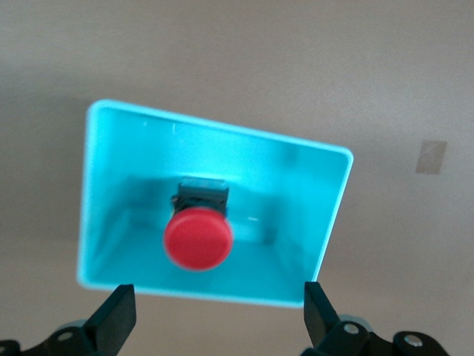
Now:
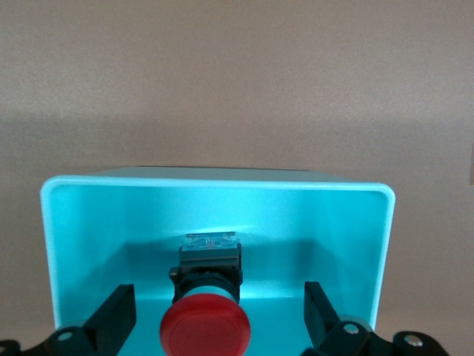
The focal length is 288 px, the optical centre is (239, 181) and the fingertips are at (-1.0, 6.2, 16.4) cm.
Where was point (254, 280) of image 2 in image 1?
[235, 223]
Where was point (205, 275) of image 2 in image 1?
[200, 202]
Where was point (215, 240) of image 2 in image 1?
[207, 183]
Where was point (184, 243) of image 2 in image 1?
[183, 181]
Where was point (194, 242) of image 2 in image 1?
[191, 182]
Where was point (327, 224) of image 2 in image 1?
[298, 183]
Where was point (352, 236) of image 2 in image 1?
[317, 190]
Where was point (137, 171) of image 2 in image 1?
[160, 108]
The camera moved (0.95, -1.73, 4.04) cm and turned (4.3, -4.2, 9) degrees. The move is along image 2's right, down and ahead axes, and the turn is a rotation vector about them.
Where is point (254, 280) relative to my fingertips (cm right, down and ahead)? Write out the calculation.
Match in image 1: (235, 223)
Lens distortion: small
Without the rotation = (235, 223) rotated by (-4.3, 4.2, -9) degrees = (265, 244)
Parallax in y = 244 - 280 = -36 px
Pixels from centre = 244 - 181 = 63 px
Depth = (focal length · move down - pixels from centre · move ahead) / parallax = (288 · (-1.73) - 63 · 4.04) / (-36) = (-498.24 - 254.52) / (-36) = -752.76 / (-36) = 20.9 cm
Right of the camera = (x - centre x) · depth / focal length = (254 - 239) · 20.9 / 288 = 1.1 cm
Down from the camera = (y - centre y) · depth / focal length = (280 - 181) · 20.9 / 288 = 7.2 cm
From the fingertips = (right, down, depth) - fingertips = (1.1, 7.2, 20.9) - (-1.0, 6.2, 16.4) = (2.1, 1.0, 4.5) cm
Between the fingers? no
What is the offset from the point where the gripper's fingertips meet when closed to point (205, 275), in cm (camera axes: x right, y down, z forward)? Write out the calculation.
Match in image 1: (200, 202)
Lens distortion: small
Without the rotation = (200, 202) rotated by (-4.3, 4.2, -9) degrees = (226, 228)
Parallax in y = 228 - 275 = -47 px
Pixels from centre = 228 - 181 = 47 px
Depth = (focal length · move down - pixels from centre · move ahead) / parallax = (288 · (-1.73) - 47 · 4.04) / (-47) = (-498.24 - 189.88) / (-47) = -688.12 / (-47) = 14.6 cm
Right of the camera = (x - centre x) · depth / focal length = (205 - 239) · 14.6 / 288 = -1.7 cm
Down from the camera = (y - centre y) · depth / focal length = (275 - 181) · 14.6 / 288 = 4.8 cm
From the fingertips = (right, down, depth) - fingertips = (-1.7, 4.8, 14.6) - (-1.0, 6.2, 16.4) = (-0.7, -1.4, -1.8) cm
Between the fingers? maybe
